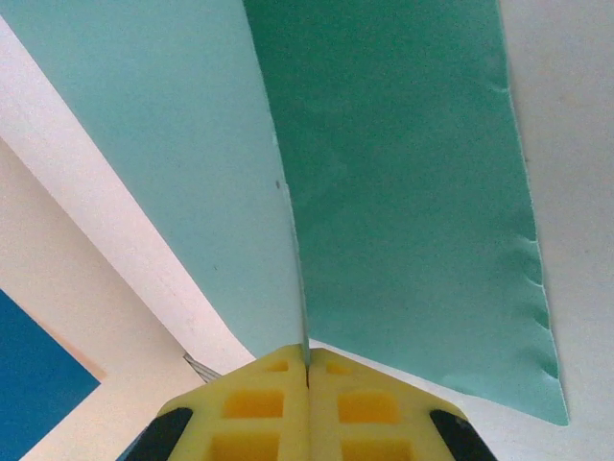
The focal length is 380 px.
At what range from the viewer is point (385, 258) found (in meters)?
0.16

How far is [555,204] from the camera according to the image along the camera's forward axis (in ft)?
0.33

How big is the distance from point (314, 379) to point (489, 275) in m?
0.09

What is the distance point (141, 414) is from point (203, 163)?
0.64 meters

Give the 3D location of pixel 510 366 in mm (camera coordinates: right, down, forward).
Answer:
(85, 56, 154)

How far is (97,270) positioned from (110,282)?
3.1 centimetres

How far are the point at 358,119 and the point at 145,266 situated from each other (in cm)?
40.9

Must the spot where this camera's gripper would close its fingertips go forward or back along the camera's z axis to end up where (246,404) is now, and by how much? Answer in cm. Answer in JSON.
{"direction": "back", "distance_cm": 2.2}

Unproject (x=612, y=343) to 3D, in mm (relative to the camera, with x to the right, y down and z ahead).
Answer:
(97, 36, 118)

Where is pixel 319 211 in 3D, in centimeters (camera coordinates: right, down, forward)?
(0.6, -0.8, 16.6)

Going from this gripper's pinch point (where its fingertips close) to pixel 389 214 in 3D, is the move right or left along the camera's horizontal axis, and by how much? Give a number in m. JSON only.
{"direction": "right", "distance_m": 0.031}

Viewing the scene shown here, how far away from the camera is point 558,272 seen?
0.11 m

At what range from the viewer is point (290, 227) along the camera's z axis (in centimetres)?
18.8

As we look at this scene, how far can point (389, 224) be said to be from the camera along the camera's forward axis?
0.479 ft

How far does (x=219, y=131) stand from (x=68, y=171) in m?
0.31

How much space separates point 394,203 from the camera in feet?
0.45

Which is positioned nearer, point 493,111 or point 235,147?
point 493,111

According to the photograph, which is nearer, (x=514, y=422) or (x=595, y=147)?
(x=595, y=147)

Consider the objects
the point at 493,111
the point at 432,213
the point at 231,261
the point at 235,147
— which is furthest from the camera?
the point at 231,261

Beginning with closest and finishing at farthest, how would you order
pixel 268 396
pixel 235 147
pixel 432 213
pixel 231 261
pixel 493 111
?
1. pixel 268 396
2. pixel 493 111
3. pixel 432 213
4. pixel 235 147
5. pixel 231 261

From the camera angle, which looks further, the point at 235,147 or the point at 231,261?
the point at 231,261

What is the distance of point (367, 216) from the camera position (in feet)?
0.49

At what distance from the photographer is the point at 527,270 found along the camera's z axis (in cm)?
12.1

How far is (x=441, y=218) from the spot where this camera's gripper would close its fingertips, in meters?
0.07

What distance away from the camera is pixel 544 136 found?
0.304 feet

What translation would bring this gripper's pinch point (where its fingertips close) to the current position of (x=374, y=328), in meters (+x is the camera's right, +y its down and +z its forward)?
(0.036, 0.020, 0.110)

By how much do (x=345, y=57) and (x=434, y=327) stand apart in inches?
4.85
